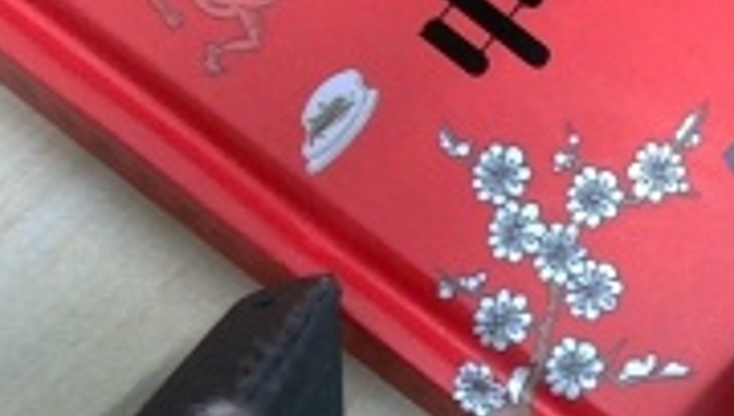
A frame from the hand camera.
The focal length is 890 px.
the spot at (x=34, y=242) depth (from camera): 11.4 centimeters.
the spot at (x=617, y=63) ↔ the spot at (x=34, y=242) distance: 7.3 centimeters.
the spot at (x=617, y=63) observed depth: 10.6 centimeters.
viewer distance to the spot at (x=340, y=55): 10.1 centimeters.
